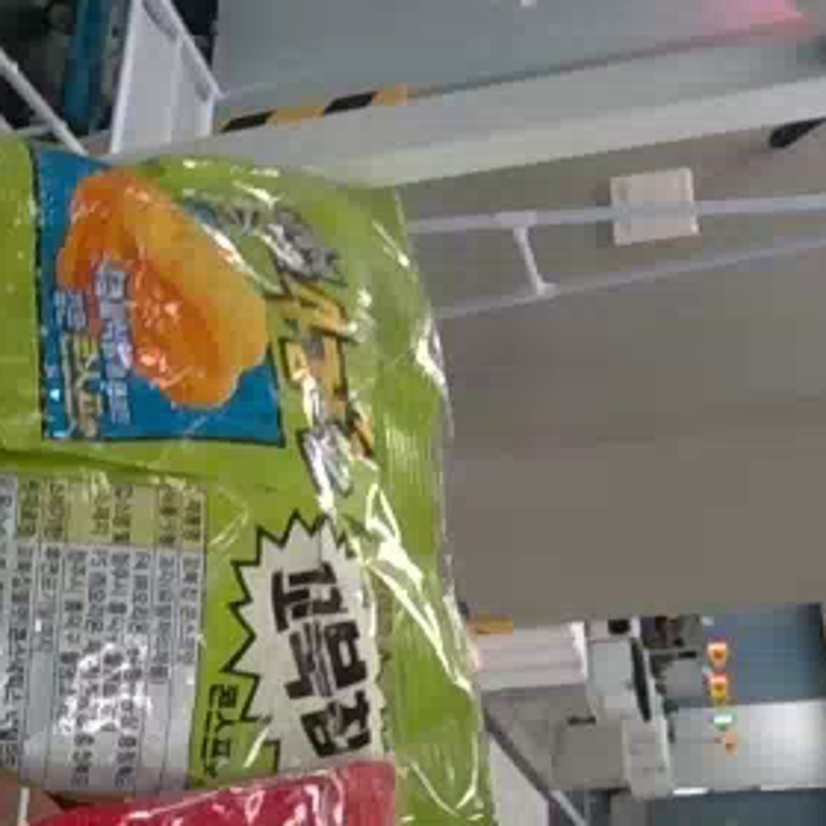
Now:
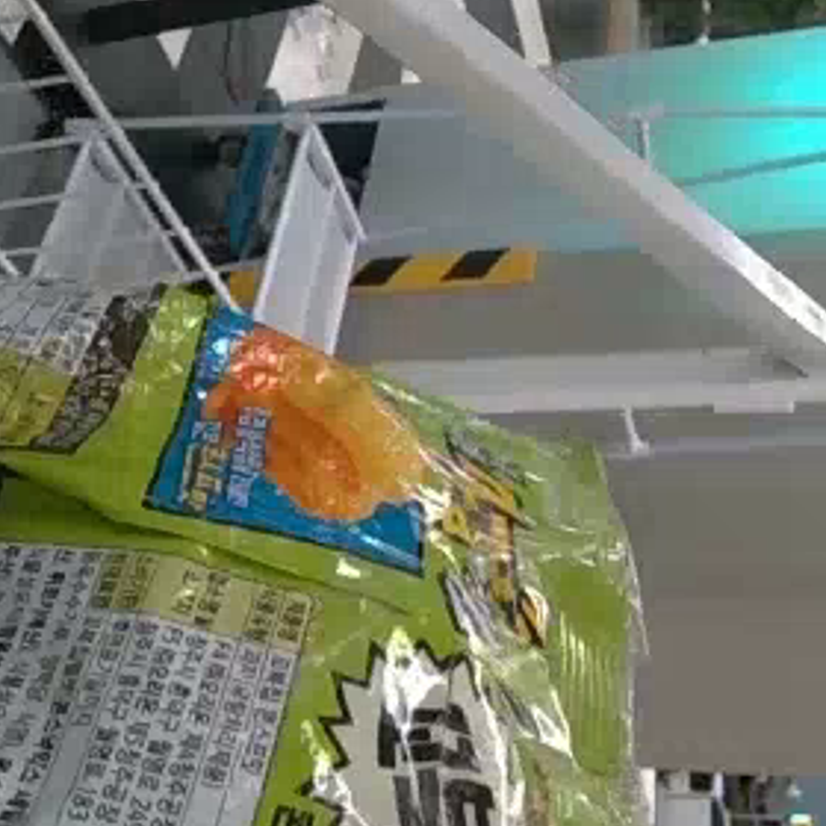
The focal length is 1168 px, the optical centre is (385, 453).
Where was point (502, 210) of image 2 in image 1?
[370, 52]
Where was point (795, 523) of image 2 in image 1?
[710, 349]
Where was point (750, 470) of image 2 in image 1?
[659, 299]
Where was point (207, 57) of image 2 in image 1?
out of view
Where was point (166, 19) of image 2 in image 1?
out of view
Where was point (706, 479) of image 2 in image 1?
[613, 313]
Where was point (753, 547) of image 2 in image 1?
[670, 379]
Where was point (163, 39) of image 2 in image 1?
out of view
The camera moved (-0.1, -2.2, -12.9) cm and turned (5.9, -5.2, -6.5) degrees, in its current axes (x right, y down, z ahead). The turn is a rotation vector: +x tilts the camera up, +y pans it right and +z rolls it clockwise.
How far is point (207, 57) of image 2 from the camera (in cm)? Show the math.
Match in image 1: out of view, so can't triangulate
Estimated depth ≈ 267.0 cm
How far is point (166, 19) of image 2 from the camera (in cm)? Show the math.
Match in image 1: out of view, so can't triangulate
Estimated depth ≈ 209.2 cm
